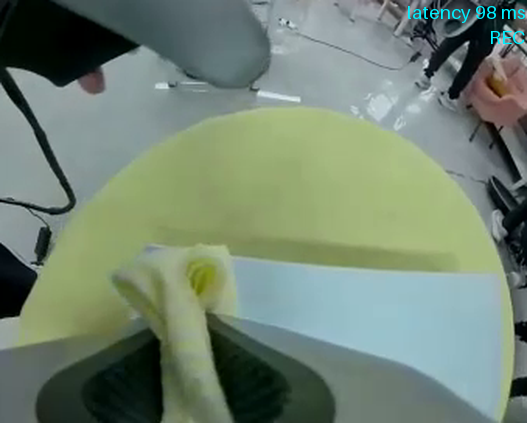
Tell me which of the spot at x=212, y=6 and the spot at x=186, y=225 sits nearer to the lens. spot at x=212, y=6
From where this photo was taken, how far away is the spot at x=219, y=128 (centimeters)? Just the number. 23.2
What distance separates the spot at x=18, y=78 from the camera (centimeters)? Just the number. 91.0
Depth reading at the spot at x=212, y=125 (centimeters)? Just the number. 23.1
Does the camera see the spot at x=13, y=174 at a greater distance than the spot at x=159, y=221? Yes
